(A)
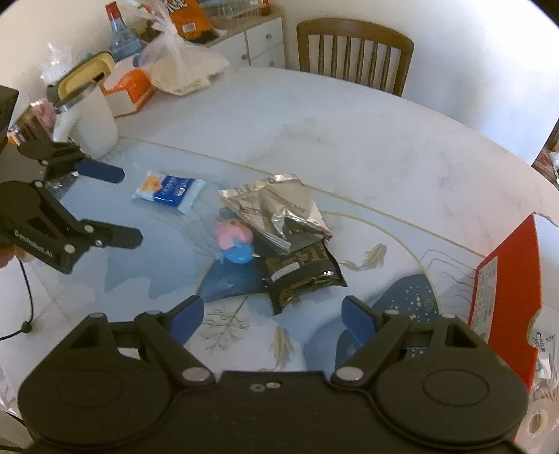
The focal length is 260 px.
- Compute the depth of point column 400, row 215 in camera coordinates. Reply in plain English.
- 29.3 cm or so.
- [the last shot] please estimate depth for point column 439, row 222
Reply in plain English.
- The camera is 28.9 cm from point column 439, row 222.
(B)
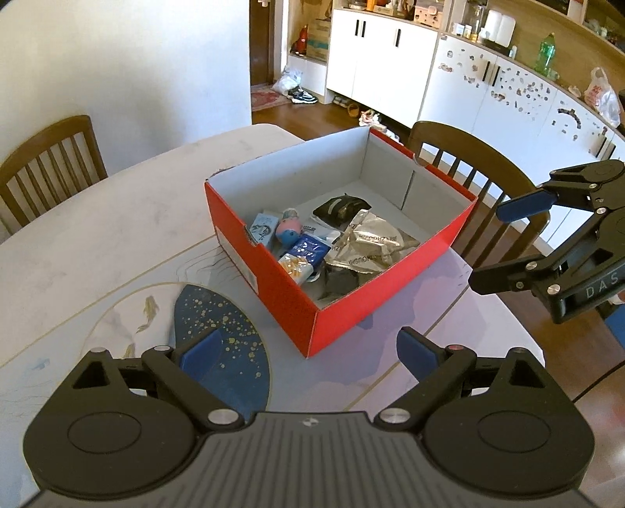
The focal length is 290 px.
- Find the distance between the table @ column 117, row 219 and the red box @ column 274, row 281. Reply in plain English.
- Estimated: 33.4 cm.
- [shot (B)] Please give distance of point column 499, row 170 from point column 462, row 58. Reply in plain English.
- My estimate is 129.5 cm.
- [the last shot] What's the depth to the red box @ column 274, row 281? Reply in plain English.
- That's 26.4 cm.
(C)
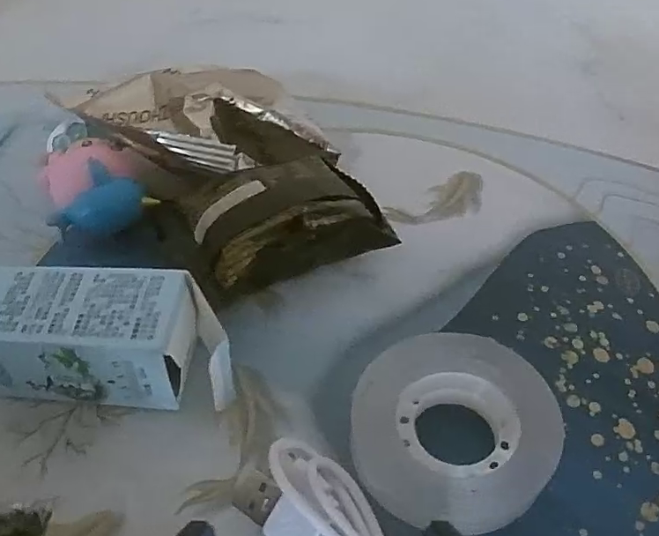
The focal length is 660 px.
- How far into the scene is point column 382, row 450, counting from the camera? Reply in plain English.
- Depth: 16.2 cm.
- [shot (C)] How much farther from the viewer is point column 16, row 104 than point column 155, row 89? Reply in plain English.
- 6.6 cm behind.
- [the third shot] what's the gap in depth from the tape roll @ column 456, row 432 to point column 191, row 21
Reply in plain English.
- It's 19.4 cm deeper.
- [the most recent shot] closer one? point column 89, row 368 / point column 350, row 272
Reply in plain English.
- Looks like point column 89, row 368.
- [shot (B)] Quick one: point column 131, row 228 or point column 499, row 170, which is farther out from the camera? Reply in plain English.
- Farther: point column 499, row 170
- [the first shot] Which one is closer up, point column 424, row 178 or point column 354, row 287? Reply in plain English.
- Point column 354, row 287.
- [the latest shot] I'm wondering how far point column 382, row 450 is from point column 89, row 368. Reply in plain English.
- That's roughly 7.9 cm.
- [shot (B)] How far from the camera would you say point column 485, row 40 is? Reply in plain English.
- Roughly 119.5 cm from the viewpoint.
